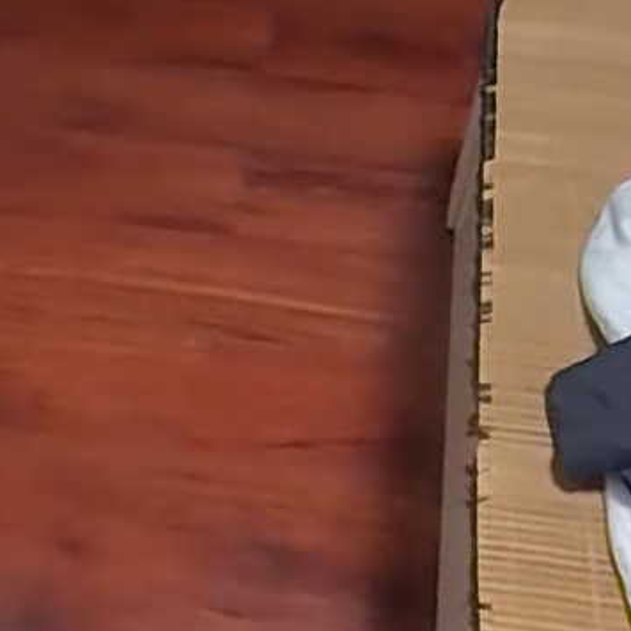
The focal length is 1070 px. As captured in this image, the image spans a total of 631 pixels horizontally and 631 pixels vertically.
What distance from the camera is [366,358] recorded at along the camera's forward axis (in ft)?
3.940

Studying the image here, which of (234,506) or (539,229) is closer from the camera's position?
(539,229)

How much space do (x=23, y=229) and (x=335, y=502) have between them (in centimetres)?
51.4

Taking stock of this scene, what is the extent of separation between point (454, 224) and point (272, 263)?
0.225 metres

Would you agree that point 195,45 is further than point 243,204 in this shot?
Yes

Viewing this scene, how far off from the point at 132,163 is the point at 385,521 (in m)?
0.597

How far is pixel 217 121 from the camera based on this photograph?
4.790 feet

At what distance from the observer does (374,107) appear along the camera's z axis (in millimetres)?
1449

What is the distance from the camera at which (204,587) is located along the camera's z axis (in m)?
1.072

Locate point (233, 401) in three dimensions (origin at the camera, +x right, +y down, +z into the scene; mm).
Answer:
(-90, 93, 1185)

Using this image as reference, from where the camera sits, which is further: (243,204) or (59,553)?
(243,204)

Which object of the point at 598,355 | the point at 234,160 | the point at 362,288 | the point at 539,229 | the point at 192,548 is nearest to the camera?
the point at 598,355

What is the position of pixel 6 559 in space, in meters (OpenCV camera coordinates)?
(-0.308, 0.241, 1.090)

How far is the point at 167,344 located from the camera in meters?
1.218

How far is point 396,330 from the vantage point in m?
1.217

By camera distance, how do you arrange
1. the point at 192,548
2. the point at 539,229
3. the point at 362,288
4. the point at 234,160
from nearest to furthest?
the point at 539,229 → the point at 192,548 → the point at 362,288 → the point at 234,160

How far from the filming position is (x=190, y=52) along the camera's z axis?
1476 millimetres

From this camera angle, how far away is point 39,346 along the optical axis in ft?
3.961

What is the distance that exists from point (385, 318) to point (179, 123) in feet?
1.457

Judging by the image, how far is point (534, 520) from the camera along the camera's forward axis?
0.677 metres

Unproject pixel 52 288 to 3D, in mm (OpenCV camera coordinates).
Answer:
(-307, -33, 1254)

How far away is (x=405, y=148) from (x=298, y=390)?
42.9cm

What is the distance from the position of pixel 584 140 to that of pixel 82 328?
616 mm
